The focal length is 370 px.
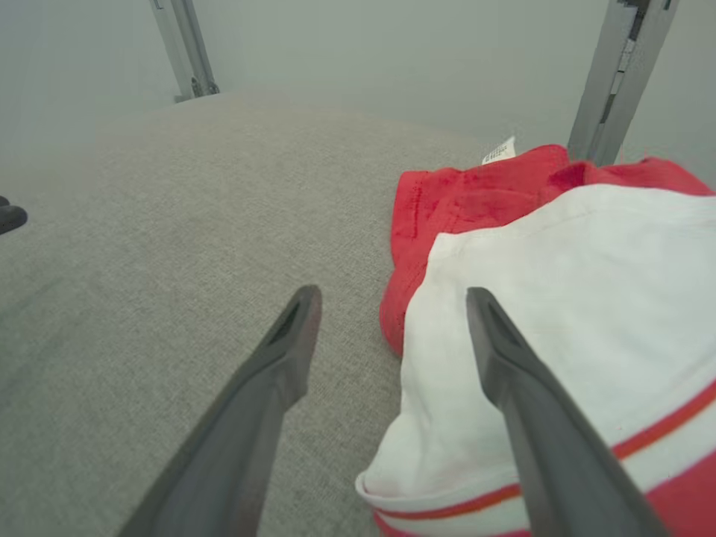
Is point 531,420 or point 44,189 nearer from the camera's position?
point 531,420

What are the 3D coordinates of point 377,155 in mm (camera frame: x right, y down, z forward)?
(18, -104, 339)

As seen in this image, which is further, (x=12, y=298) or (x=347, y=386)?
(x=12, y=298)

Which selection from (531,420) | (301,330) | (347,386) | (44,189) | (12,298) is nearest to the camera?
(531,420)

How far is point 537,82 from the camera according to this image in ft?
1.81

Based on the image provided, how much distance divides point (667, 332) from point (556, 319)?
1.11 inches

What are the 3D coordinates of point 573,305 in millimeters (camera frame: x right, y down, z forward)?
(67, 12, 109)

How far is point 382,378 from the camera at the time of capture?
0.17 metres

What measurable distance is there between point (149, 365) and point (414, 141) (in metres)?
0.30

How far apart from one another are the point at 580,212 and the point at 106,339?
9.45 inches

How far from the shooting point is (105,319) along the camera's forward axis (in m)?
0.22

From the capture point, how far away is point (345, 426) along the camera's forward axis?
0.15 m

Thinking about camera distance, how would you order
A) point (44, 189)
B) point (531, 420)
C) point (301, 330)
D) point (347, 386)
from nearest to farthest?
point (531, 420)
point (301, 330)
point (347, 386)
point (44, 189)

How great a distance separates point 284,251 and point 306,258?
1.7 centimetres

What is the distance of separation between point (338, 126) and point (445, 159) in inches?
5.35

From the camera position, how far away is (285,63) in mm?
850

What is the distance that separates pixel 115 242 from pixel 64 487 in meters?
0.17

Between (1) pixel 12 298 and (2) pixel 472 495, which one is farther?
(1) pixel 12 298

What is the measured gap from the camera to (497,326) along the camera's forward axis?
0.09 metres

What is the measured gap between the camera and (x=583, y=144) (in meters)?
0.56

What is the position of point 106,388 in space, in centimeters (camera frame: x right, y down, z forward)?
(-12.4, 5.9, 18.6)

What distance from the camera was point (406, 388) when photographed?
0.429ft

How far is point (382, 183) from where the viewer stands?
0.29m
